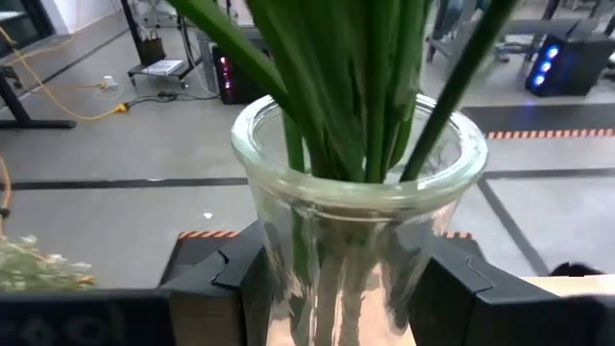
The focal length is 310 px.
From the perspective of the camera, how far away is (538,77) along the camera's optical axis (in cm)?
274.2

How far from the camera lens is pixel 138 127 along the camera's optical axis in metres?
2.49

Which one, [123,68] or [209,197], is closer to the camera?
[209,197]

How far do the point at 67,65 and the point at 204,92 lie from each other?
185.1cm

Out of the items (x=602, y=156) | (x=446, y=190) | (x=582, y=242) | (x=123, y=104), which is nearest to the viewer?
(x=446, y=190)

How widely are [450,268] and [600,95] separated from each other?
378.2cm

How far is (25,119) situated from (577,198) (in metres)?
3.92

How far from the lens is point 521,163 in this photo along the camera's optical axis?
2.03 m

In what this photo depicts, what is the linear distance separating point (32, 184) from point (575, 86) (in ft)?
13.88

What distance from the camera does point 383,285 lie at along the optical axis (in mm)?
70

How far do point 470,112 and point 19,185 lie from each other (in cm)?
327.3

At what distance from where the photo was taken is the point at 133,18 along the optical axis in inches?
120.93

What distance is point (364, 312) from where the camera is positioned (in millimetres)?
74

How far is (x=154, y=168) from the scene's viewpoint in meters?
2.08

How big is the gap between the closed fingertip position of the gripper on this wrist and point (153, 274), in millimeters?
1601

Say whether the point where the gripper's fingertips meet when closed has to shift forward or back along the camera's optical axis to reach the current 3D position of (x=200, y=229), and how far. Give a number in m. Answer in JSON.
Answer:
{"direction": "forward", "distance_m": 1.556}

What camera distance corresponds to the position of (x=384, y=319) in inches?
3.07

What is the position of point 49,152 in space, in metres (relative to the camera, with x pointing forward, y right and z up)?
(2.232, -1.886, 0.168)

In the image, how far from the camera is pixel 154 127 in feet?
8.16

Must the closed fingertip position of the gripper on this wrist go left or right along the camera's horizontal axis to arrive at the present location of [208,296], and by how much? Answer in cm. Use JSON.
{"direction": "left", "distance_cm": 2.7}

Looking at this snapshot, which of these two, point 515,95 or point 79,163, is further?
point 515,95

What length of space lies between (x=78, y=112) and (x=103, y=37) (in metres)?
2.13

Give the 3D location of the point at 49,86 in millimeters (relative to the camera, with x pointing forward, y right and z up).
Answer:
(3085, -2606, 888)

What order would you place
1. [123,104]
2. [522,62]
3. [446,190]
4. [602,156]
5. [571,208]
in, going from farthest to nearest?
[522,62]
[123,104]
[602,156]
[571,208]
[446,190]

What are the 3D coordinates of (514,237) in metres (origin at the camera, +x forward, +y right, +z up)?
(1.566, 1.041, -0.316)

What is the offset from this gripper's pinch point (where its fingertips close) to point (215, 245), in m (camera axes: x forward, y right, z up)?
(1.441, -0.478, -0.330)
